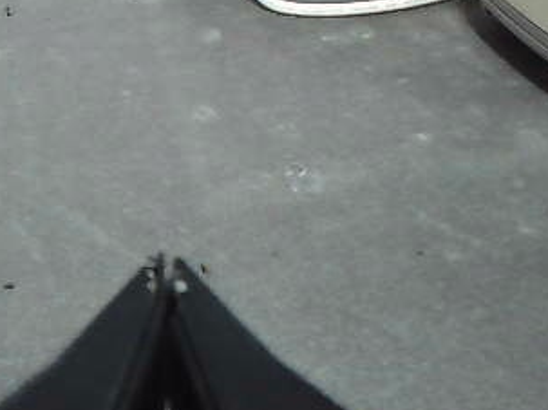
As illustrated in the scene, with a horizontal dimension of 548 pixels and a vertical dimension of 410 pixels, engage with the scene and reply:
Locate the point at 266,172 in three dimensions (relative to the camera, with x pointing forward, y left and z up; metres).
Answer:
(0.364, 0.003, 0.014)

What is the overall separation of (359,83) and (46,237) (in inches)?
7.35

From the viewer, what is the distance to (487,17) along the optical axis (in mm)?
492

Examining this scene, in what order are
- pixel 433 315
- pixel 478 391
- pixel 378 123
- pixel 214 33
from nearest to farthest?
pixel 478 391 → pixel 433 315 → pixel 378 123 → pixel 214 33

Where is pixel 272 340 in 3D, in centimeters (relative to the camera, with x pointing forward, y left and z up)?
(28.9, 0.1, -4.6)

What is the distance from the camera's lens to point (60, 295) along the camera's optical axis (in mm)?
298

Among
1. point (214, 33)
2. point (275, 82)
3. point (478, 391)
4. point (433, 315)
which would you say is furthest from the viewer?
point (214, 33)

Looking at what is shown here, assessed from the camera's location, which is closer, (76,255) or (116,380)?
(116,380)

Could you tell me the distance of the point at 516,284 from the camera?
0.318m

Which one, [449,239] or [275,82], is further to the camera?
[275,82]

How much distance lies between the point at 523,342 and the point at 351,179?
0.100 meters

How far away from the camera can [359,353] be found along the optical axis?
11.31 inches

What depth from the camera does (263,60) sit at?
1.457ft

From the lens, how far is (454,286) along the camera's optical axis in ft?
1.033

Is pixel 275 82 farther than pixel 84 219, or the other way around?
pixel 275 82

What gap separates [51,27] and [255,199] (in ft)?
0.657

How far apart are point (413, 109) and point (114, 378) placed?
13.21 inches

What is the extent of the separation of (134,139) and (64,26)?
0.132 meters

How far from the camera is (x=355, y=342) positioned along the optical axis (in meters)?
0.291

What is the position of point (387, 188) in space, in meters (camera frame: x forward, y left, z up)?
(0.359, -0.048, 0.007)

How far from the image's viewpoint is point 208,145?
0.378 metres

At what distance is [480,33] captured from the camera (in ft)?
1.563

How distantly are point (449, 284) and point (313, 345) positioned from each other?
60mm
